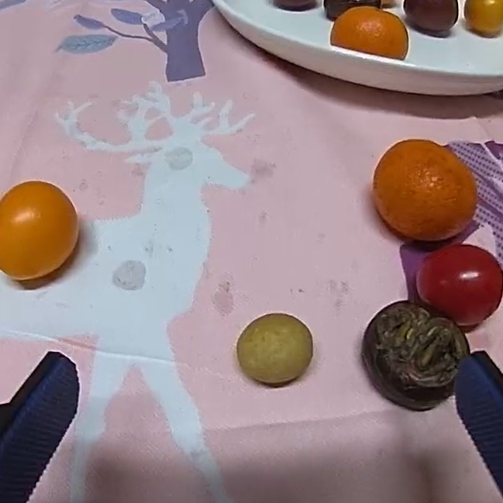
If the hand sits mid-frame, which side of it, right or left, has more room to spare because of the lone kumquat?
Right.

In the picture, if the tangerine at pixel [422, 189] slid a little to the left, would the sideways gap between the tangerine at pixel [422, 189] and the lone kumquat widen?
No.

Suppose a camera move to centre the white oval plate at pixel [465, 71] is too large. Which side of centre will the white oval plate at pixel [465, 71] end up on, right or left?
Left.

